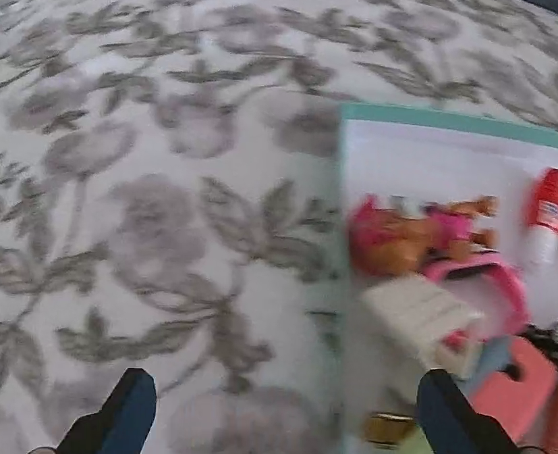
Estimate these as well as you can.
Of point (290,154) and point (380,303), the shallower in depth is point (380,303).
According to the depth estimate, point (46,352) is 19.2 cm from the camera.
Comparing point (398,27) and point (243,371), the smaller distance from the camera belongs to point (243,371).
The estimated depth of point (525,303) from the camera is 18.9 cm.
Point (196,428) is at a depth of 17.8 cm.
